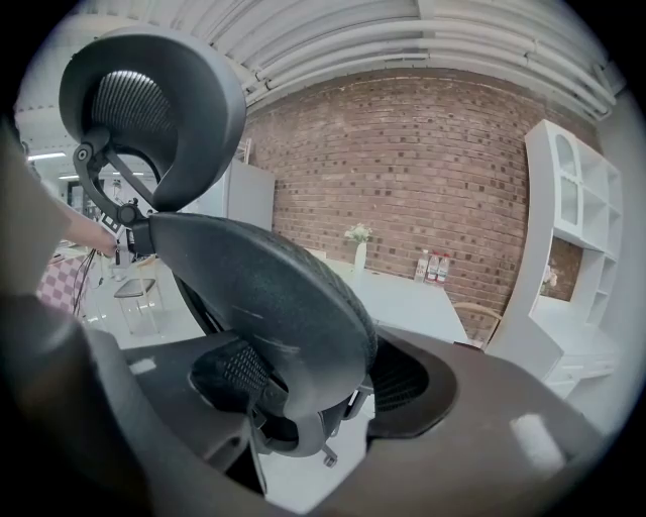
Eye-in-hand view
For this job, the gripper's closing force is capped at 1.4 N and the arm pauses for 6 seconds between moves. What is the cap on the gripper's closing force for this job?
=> The gripper's closing force is capped at 1.4 N.
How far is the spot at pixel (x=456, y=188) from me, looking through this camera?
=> 804 millimetres
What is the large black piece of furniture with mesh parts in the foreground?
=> An office chair
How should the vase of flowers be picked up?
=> Grip the vase gently around its body and keep it upright so that it doesn't tip or spill.
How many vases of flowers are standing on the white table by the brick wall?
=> Just one
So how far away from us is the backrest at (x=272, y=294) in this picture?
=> 58 millimetres
